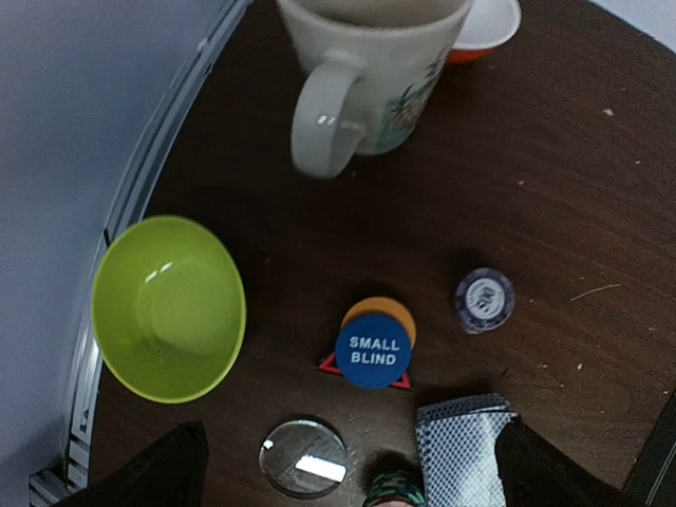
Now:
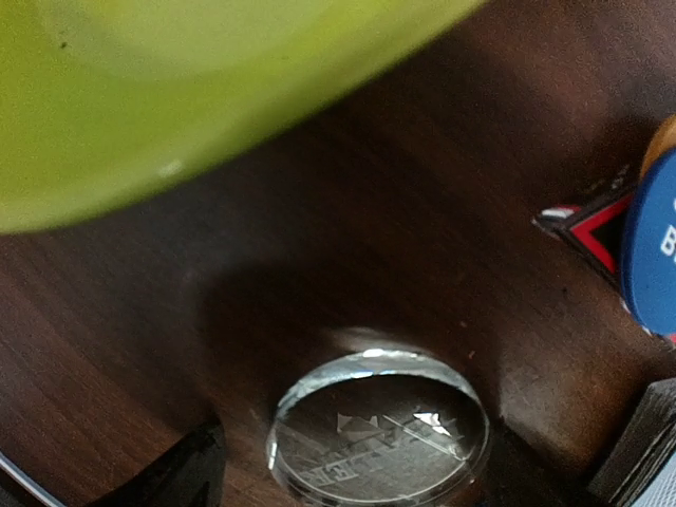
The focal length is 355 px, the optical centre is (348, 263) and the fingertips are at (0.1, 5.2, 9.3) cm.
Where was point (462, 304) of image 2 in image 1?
[304, 400]
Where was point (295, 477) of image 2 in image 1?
[272, 480]
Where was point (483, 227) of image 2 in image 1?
[298, 374]
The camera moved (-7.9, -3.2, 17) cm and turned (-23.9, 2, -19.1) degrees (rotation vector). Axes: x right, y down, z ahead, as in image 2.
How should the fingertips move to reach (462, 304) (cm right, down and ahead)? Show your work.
Same point in image 1: (304, 400)
Lens distortion: small
Without the rotation = (304, 400) rotated by (23.9, -2, 19.1) degrees = (278, 226)
Disparity in x = 278 - 462 = -184 px
Pixels from centre = 278 - 348 = -70 px
Depth = (focal length · move right - pixels from centre · move ahead) / disparity = (355 · (-7.9) - (-70) · 17) / (-184) = (-2804.5 - (-1190)) / (-184) = -1614.5 / (-184) = 8.8 cm
Right of the camera = (x - centre x) · depth / focal length = (462 - 348) · 8.8 / 355 = 2.8 cm
Down from the camera = (y - centre y) · depth / focal length = (304 - 263) · 8.8 / 355 = 1.0 cm
Offset = (right, down, depth) - fingertips = (2.8, 1.0, 8.8) - (0.1, 5.2, 9.3) = (2.7, -4.2, -0.5) cm
Between the fingers? no
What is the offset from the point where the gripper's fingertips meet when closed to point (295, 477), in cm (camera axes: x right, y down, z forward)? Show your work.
Same point in image 1: (272, 480)
Lens distortion: too large to triangulate
Estimated depth ≈ 8.7 cm
Right of the camera ≈ -1.5 cm
Down from the camera ≈ 6.0 cm
Offset = (right, down, depth) - fingertips = (-1.5, 6.0, 8.7) - (0.1, 5.2, 9.3) = (-1.6, 0.8, -0.6) cm
Between the fingers? yes
